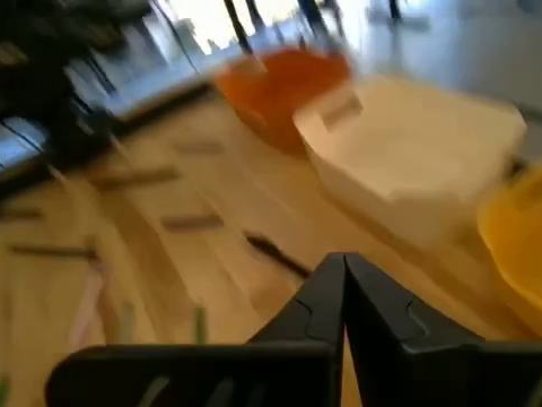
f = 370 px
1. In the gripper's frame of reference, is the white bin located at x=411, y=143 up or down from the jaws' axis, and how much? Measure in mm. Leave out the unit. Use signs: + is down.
31
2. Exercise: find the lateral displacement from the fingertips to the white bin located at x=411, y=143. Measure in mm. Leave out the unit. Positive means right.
109
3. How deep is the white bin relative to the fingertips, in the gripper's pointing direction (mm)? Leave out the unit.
346
